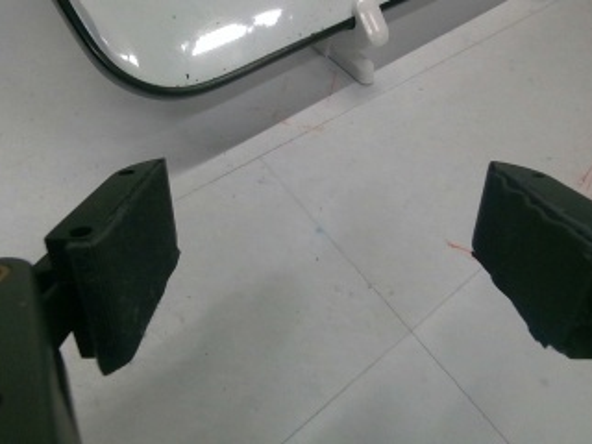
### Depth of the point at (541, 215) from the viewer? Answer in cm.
7.9 cm, roughly.

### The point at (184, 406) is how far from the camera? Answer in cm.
I'd estimate 12.2 cm.

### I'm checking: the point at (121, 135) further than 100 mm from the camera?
yep

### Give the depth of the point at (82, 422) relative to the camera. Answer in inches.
Maybe 4.6 in.

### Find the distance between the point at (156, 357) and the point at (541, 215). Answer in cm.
Approximately 11.5 cm.

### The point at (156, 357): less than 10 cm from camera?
nope

